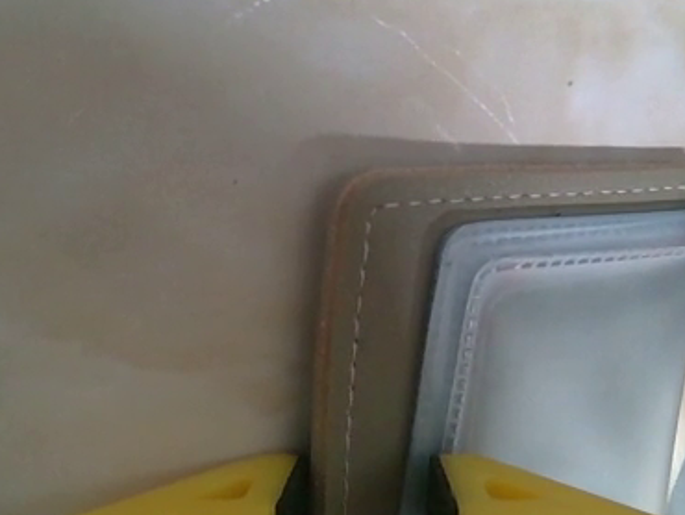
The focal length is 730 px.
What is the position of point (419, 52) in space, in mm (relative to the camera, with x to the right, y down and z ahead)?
(8, -22, 78)

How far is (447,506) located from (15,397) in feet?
0.154

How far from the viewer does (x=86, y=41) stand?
2.52 inches

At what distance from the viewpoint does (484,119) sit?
0.085 m

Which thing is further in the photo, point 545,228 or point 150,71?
point 545,228

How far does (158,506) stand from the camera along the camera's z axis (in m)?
0.076

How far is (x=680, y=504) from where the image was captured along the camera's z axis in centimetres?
11.8

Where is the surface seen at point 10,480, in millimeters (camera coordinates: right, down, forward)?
(-34, 23, 77)

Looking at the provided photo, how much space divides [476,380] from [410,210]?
25mm

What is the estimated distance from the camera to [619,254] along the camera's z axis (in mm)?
95

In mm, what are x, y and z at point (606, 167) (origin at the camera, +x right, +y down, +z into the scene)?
(34, -12, 93)

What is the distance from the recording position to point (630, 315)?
0.329ft

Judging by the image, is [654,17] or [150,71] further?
[654,17]

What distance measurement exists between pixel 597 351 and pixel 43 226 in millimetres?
72

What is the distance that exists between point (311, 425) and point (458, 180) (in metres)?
0.034

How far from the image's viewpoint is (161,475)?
0.085 m

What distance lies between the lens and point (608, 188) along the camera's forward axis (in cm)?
9.2

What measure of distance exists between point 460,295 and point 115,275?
39 mm

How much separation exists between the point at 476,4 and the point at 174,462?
6.2 centimetres

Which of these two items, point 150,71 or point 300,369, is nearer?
point 150,71

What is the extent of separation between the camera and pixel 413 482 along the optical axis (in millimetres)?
93
